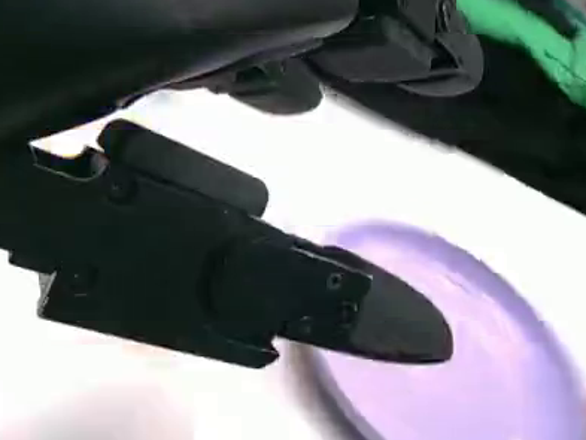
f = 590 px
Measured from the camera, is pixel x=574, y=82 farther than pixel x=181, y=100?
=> Yes.
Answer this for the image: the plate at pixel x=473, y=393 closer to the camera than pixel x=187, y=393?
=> No.
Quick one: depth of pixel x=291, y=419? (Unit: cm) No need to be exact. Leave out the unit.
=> 28
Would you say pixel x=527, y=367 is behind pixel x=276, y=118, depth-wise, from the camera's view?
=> No.
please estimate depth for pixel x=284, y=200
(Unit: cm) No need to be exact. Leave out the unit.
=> 42
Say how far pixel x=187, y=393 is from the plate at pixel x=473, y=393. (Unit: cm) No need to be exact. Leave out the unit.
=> 17
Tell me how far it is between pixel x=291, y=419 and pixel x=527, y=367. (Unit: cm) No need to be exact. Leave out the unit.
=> 17
